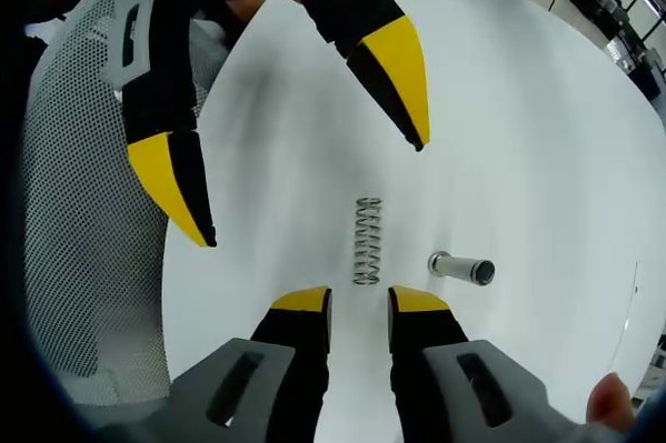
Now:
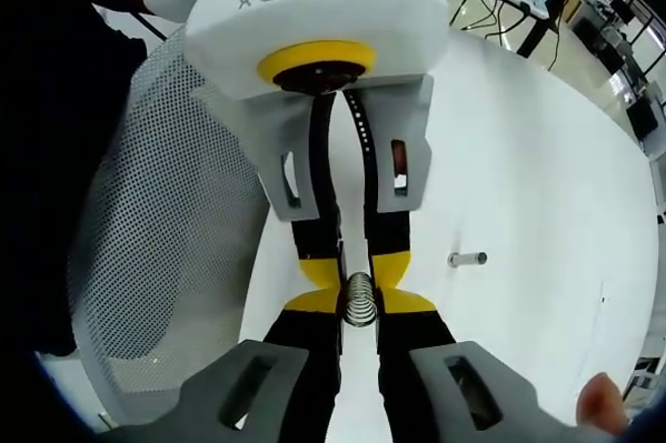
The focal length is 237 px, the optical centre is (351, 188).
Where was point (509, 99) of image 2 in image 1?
[507, 33]
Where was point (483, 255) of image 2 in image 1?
[486, 265]
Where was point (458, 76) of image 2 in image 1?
[434, 6]
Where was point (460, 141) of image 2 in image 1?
[442, 78]
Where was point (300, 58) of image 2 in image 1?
out of view
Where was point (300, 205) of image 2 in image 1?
moved
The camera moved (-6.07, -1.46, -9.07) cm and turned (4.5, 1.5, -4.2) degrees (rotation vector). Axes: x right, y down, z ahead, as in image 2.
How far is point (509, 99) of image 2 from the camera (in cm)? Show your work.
In image 1: (507, 33)
Lens distortion: too large to triangulate
Depth: about 31.0 cm
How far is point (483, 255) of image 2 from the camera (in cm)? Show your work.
In image 1: (486, 265)
Lens distortion: too large to triangulate
Depth: about 17.6 cm
